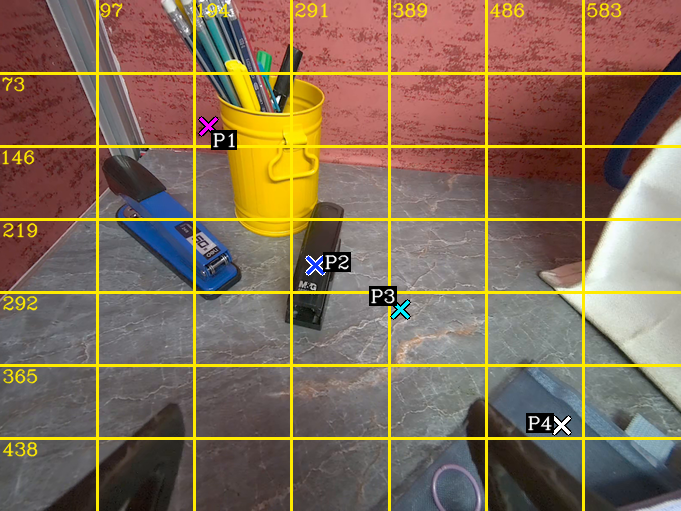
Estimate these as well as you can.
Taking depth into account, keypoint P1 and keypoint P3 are 0.36 m apart.
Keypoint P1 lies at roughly 0.40 m from the camera.
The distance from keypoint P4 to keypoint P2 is 0.20 m.
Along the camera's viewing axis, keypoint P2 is 0.22 m out.
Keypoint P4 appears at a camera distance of 0.20 m.
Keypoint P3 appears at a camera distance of 0.25 m.
